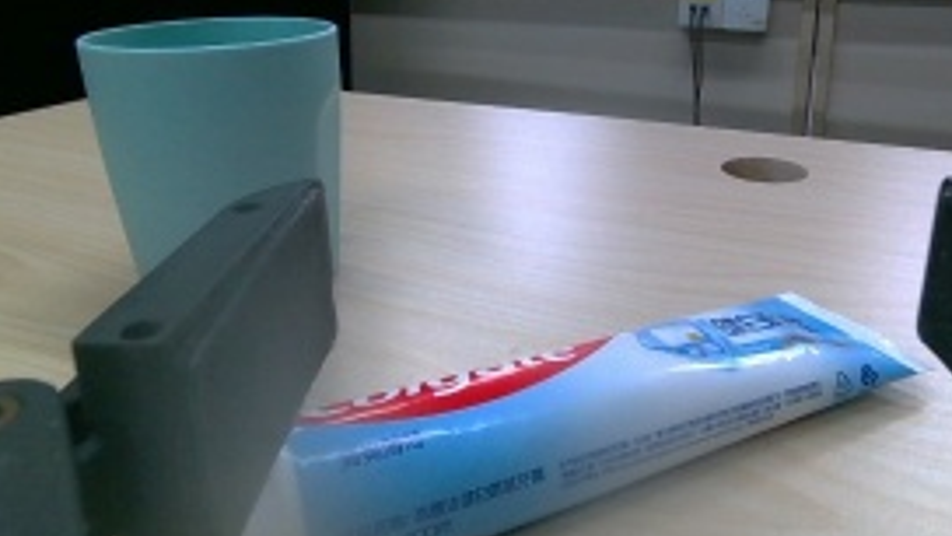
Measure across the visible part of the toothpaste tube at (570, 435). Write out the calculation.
True span ≈ 3.4 cm
Opposite edges: (544, 356), (590, 496)
Span in the image = √((590 - 544)² + (496 - 356)²) = 147 px
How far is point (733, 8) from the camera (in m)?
1.42
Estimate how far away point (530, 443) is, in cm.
17.1
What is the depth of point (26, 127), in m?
0.54
